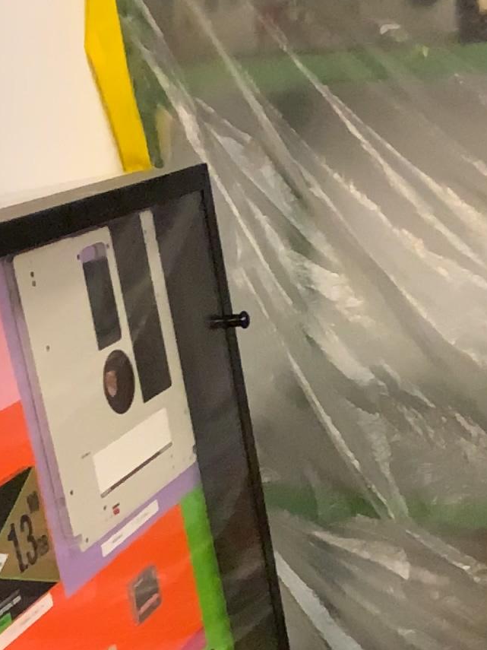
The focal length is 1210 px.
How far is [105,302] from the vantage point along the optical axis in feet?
4.83

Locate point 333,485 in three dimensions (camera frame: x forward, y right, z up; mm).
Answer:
(1889, 140, -252)

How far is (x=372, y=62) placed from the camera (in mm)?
1686

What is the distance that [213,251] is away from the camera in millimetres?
1653

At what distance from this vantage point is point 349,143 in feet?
5.62

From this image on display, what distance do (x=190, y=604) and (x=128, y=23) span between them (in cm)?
83

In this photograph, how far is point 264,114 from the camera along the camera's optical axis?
5.74 feet

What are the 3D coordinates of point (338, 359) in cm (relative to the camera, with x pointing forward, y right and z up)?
(182, 14, -5)

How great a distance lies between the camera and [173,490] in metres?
1.62

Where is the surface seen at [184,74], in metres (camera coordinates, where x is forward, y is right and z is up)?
(1.79, -0.08, 0.36)

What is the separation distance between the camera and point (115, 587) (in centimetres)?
147

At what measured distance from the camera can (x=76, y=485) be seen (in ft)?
4.57

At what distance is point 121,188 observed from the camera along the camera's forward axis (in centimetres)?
141
